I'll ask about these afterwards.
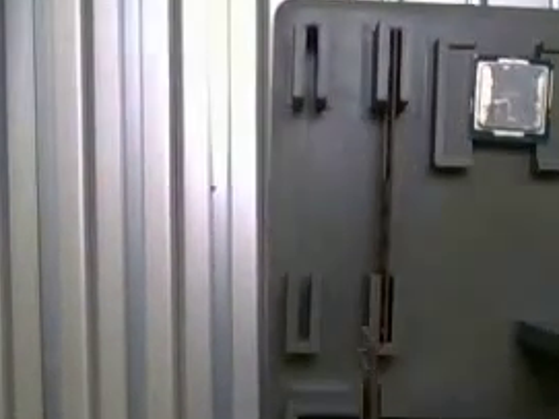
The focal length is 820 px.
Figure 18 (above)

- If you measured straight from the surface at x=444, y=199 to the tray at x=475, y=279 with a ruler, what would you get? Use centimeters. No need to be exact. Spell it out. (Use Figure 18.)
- four centimetres
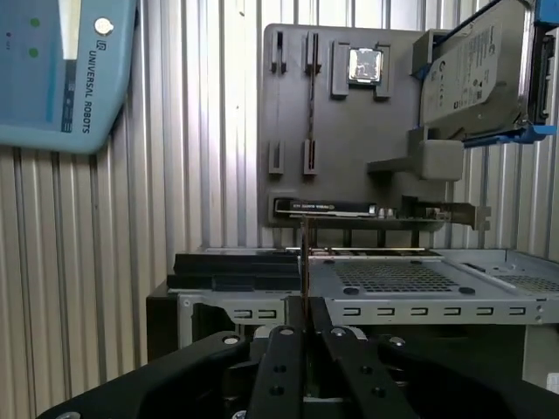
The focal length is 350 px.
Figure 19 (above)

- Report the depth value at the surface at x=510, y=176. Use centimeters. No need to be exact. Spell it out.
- thirty-nine centimetres
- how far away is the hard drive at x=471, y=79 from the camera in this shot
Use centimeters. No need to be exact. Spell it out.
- twenty-eight centimetres
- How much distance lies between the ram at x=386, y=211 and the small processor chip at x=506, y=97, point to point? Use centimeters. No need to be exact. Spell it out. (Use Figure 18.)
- seven centimetres
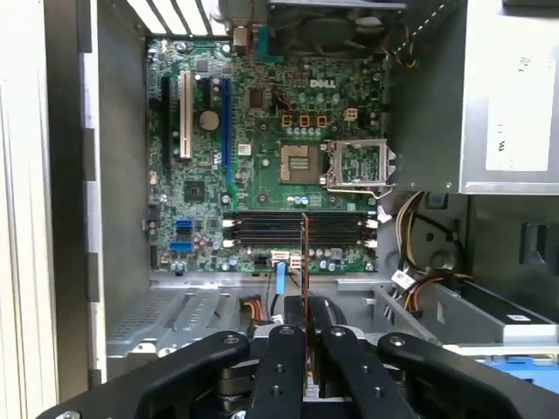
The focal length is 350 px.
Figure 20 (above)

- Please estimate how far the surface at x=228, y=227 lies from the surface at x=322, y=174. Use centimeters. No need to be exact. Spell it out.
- eleven centimetres
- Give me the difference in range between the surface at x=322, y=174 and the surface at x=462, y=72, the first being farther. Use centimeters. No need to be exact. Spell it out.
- fourteen centimetres
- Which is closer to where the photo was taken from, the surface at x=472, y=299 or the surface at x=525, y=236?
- the surface at x=525, y=236
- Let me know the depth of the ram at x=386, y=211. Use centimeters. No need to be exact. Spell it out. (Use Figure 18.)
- thirty-seven centimetres
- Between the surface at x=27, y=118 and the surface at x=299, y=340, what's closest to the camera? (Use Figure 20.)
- the surface at x=299, y=340
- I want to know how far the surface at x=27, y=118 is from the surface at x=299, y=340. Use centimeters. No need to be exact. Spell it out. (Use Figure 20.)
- forty centimetres
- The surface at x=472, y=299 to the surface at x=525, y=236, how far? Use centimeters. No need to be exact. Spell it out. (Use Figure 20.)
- eight centimetres
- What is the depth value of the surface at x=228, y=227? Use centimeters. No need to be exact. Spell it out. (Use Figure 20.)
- thirty-six centimetres
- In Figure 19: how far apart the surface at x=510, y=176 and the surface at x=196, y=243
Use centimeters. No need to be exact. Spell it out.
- thirty-six centimetres
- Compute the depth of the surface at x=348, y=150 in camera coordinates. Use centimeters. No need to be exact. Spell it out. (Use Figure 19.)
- thirty-seven centimetres
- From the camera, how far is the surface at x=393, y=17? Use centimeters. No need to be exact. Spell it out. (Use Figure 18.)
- thirty-eight centimetres
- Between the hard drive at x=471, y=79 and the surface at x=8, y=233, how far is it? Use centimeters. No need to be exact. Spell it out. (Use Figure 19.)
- forty-eight centimetres
